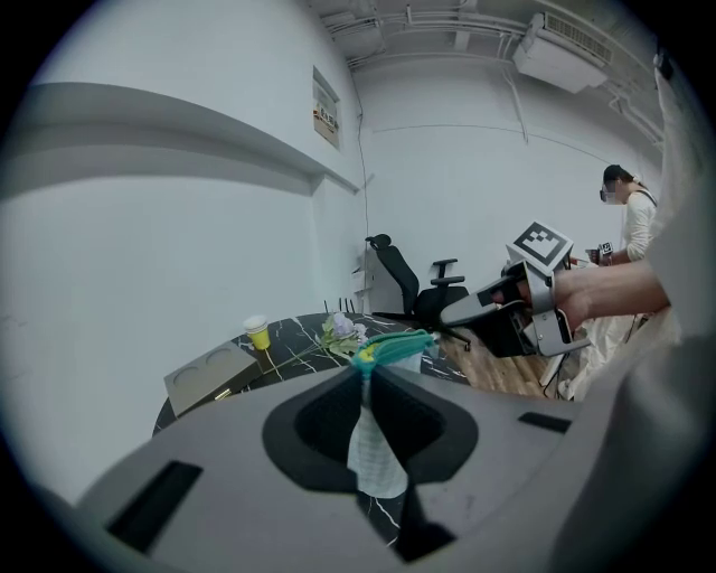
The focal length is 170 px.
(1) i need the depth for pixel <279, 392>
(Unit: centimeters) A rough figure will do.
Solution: Around 7 cm
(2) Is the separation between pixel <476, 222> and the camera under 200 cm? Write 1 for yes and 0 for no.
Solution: 1
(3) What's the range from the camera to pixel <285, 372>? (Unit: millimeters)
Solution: Around 404 mm
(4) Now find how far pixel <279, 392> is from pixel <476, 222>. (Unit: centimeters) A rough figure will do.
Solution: Around 196 cm
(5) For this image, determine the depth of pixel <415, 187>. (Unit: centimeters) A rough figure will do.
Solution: Around 151 cm
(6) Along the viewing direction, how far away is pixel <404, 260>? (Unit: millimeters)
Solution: Around 1737 mm
